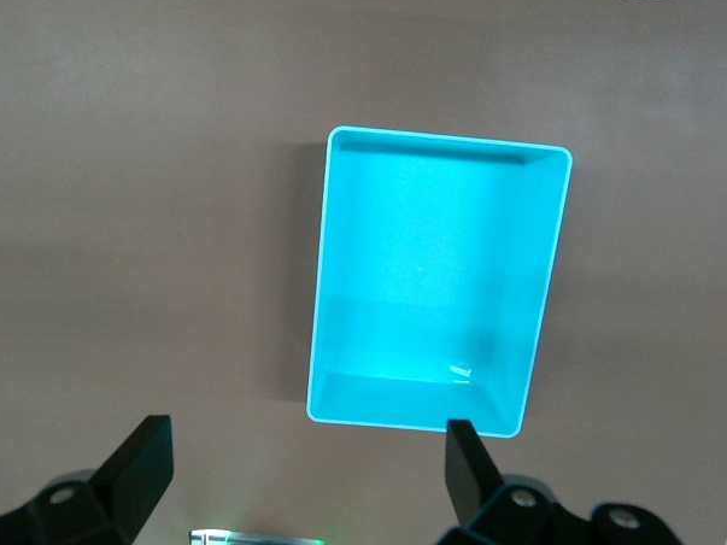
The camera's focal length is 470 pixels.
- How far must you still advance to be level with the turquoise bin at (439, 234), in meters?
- Estimated 0.388 m.
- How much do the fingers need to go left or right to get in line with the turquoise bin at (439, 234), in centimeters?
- About 12.6 cm to the right.
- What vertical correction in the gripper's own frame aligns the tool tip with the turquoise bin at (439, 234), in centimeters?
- You'd move 4.2 cm up.
